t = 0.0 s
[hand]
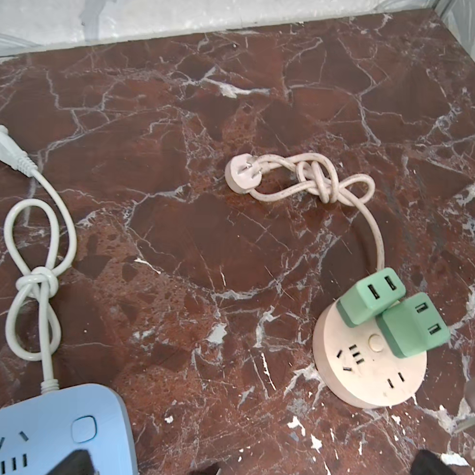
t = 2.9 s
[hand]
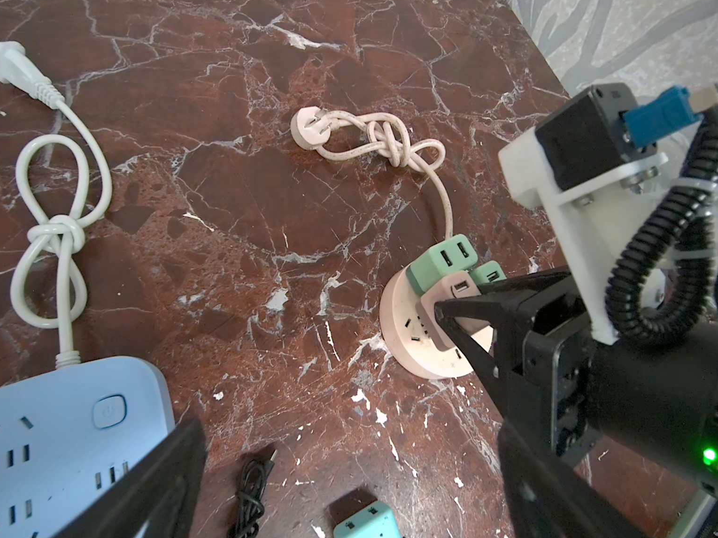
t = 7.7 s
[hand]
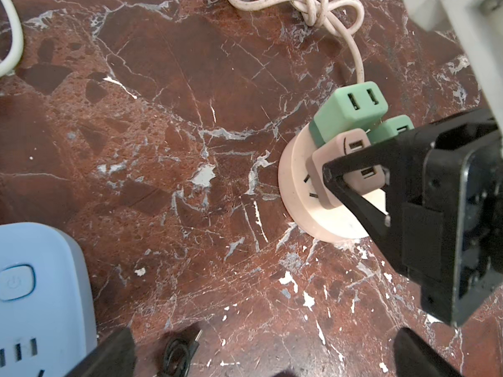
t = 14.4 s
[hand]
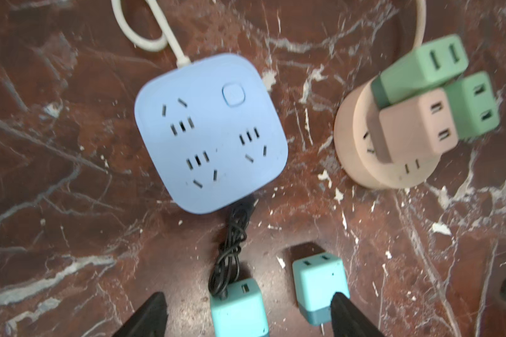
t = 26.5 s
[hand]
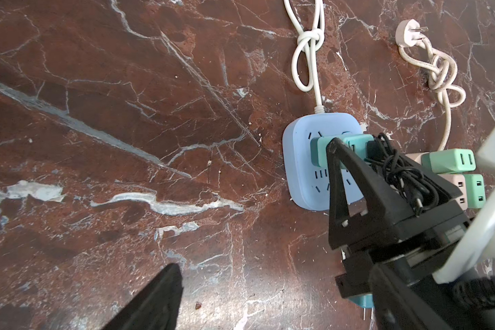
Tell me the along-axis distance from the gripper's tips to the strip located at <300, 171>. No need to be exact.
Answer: 14 cm
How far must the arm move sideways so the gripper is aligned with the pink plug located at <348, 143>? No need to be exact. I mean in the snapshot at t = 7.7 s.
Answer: right by 6 cm
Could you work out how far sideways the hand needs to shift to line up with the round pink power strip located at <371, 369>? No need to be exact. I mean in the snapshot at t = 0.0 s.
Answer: right by 11 cm
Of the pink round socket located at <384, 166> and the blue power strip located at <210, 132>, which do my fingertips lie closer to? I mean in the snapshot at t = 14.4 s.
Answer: the blue power strip
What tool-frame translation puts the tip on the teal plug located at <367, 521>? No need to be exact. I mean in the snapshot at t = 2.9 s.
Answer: right by 1 cm, down by 16 cm, forward by 5 cm
